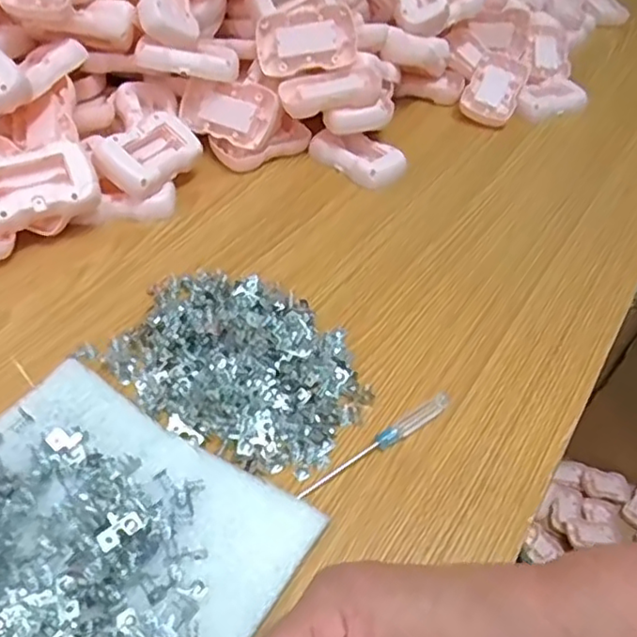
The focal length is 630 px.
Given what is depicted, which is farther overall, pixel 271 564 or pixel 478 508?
pixel 478 508

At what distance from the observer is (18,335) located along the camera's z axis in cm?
40.8

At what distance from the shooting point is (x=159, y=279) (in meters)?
0.450

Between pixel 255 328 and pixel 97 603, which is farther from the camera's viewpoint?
pixel 255 328

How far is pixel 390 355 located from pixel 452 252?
0.134 meters

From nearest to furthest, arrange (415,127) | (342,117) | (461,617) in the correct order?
(461,617) → (342,117) → (415,127)

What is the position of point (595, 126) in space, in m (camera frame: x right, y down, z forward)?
(0.475, -0.330, 1.077)

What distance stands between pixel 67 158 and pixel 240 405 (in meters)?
0.237

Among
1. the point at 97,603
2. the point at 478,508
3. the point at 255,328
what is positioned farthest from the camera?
the point at 255,328

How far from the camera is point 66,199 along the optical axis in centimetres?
45.1

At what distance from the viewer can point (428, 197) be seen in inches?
22.19

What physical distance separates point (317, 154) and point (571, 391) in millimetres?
312

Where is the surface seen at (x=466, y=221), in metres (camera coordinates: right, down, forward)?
(0.126, -0.083, 0.536)

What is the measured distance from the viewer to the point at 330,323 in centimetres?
43.8

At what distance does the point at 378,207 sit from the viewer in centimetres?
54.2

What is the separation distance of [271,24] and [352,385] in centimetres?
36.4

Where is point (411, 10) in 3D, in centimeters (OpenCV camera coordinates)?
(9.5, -31.3, 63.8)

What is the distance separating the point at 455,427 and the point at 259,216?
242 millimetres

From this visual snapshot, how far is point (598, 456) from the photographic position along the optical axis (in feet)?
3.921

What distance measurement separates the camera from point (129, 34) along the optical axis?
539 mm

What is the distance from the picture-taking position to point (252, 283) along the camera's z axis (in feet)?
1.430

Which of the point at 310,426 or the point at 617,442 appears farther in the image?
the point at 617,442

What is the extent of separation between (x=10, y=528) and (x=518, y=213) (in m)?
0.442
